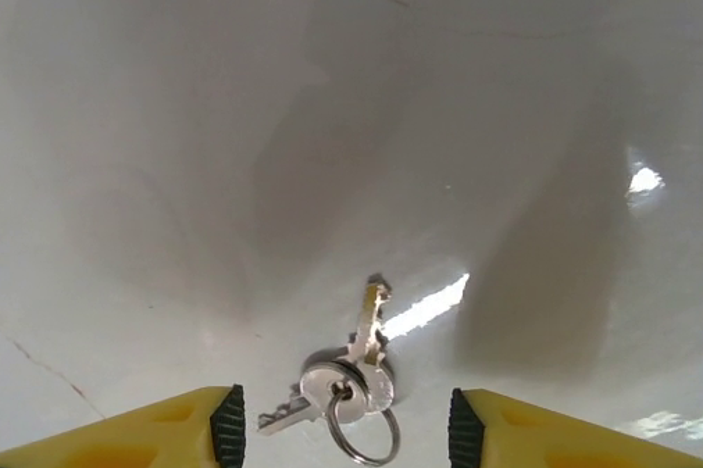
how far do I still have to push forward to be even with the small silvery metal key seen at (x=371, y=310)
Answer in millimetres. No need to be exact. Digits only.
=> 13
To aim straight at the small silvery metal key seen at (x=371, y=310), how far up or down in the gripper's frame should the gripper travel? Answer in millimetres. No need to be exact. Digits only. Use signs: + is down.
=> -13
